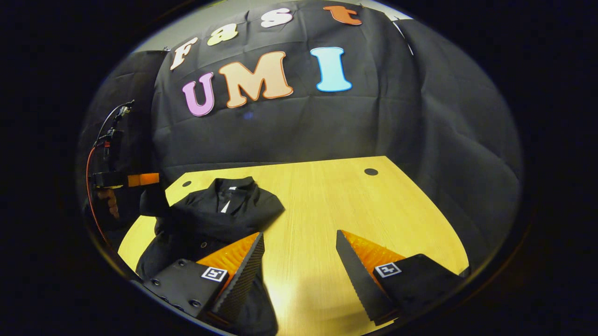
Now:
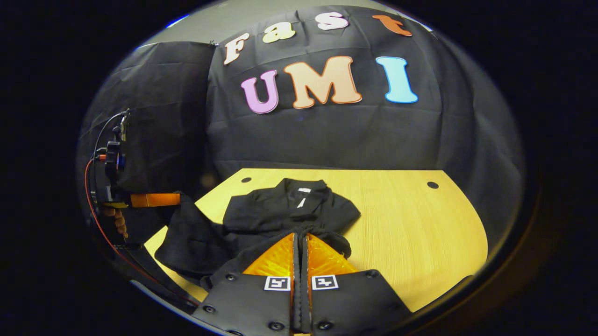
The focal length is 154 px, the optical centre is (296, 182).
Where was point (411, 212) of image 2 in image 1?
[343, 202]
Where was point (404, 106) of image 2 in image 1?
[337, 95]
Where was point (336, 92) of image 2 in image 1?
[267, 87]
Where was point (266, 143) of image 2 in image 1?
[205, 145]
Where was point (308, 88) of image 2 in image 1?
[240, 87]
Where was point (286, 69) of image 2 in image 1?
[220, 70]
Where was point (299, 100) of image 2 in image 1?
[232, 99]
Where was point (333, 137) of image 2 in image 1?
[265, 133]
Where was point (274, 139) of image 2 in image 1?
[212, 141]
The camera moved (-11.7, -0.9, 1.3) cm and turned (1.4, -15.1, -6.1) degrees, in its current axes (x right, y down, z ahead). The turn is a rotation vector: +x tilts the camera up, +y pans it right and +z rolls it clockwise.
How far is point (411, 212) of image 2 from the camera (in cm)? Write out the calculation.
Match in image 1: (343, 202)
Lens distortion: too large to triangulate
Estimated depth ≈ 36.4 cm
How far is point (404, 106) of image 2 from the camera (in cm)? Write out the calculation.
Match in image 1: (337, 95)
Lens distortion: too large to triangulate
Estimated depth ≈ 49.3 cm
